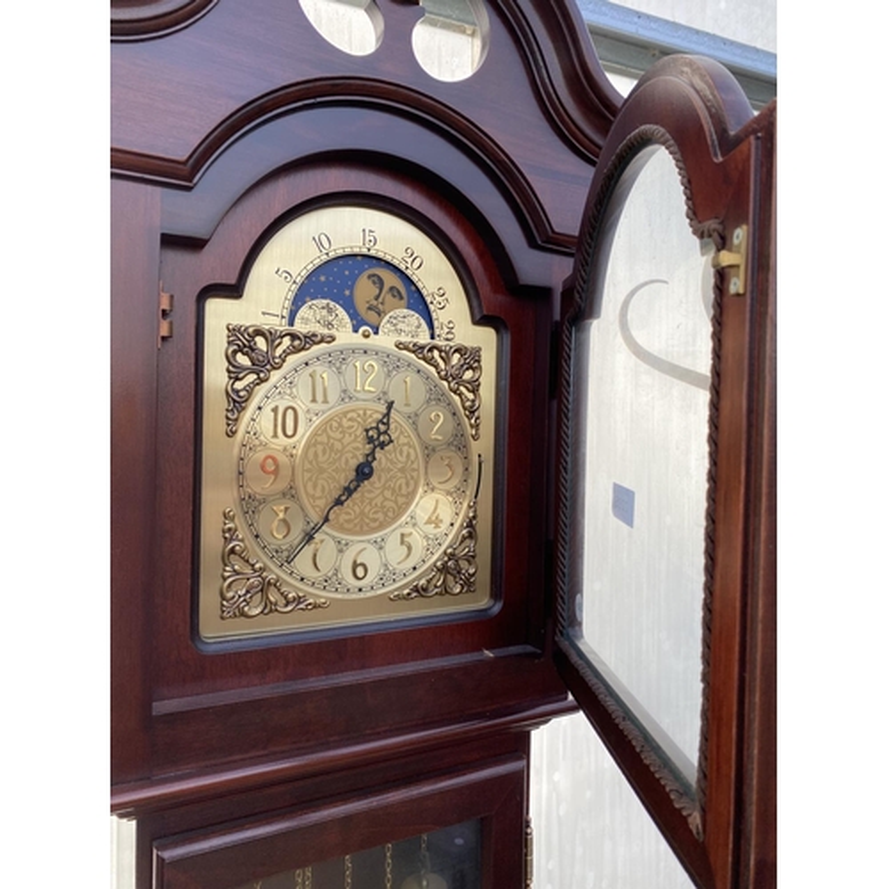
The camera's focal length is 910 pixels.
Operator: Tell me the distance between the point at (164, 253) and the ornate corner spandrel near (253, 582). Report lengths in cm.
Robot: 28.5
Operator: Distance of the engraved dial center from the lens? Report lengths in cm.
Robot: 80.9
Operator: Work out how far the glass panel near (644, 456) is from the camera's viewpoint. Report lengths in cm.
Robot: 72.6
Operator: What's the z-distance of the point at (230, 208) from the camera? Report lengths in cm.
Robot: 74.8
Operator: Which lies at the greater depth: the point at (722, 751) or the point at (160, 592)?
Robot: point at (160, 592)
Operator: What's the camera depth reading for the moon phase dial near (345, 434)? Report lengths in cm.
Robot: 80.6
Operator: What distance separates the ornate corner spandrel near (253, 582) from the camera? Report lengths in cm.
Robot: 78.2
